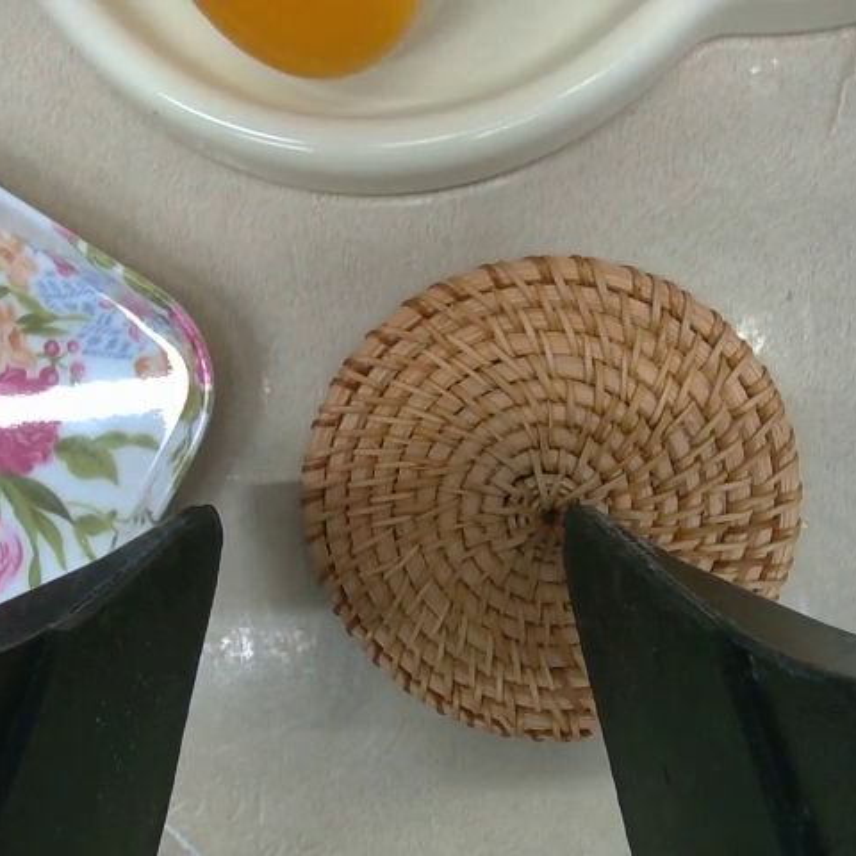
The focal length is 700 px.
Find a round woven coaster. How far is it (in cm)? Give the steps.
Location: (530, 387)
Edge pixels: (347, 628), (739, 339)
Apparent size = sqrt((739 - 347)^2 + (628 - 339)^2) = 487 px
True size: about 10.6 cm
Depth = focal length * true size / apparent size = 700 * 10.6 / 487 = 15.2 cm
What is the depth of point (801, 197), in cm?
14.5
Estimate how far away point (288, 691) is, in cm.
16.9
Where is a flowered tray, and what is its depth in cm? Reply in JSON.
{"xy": [11, 391], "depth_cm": 16.2}
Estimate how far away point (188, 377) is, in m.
0.16
